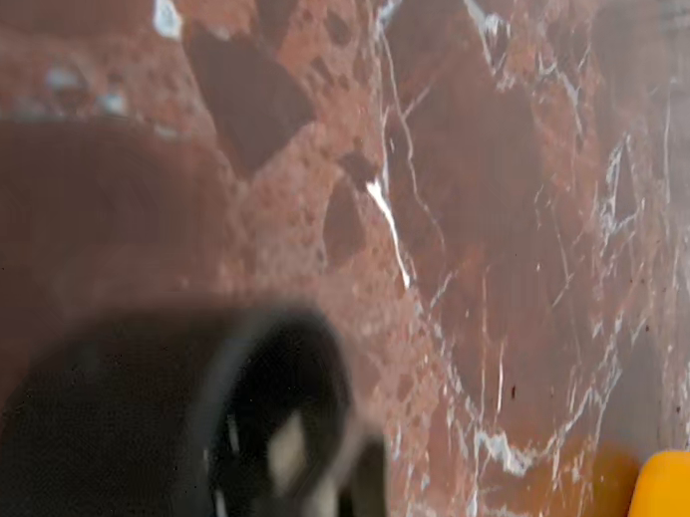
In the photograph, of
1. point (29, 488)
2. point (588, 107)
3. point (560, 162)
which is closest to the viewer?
point (29, 488)

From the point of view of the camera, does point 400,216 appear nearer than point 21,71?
No

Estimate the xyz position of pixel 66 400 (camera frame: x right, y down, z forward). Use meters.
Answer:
(-0.036, 0.017, 0.091)

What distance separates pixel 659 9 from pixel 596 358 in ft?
0.818

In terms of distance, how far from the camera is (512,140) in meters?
0.217

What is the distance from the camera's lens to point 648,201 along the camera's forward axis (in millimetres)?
372

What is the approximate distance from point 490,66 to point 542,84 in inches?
1.79

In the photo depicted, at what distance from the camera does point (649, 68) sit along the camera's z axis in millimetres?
390

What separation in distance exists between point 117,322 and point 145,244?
0.011m

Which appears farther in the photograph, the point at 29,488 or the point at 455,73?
the point at 455,73

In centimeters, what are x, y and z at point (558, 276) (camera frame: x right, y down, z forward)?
(8.1, 0.6, 24.9)

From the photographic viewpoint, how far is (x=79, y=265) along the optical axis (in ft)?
0.307

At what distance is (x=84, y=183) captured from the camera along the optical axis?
0.094 m

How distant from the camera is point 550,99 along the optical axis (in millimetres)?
247

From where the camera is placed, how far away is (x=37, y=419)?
0.291 ft

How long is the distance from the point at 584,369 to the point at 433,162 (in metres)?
0.139

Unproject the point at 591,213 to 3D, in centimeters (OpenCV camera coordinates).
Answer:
(10.8, -1.9, 28.7)

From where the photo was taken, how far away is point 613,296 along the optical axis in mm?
309

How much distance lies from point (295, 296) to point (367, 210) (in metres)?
0.030

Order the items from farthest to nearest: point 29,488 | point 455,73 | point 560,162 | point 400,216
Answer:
point 560,162 → point 455,73 → point 400,216 → point 29,488

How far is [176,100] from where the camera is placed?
10.8 centimetres

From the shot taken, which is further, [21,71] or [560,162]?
[560,162]

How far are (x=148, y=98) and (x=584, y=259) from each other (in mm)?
217
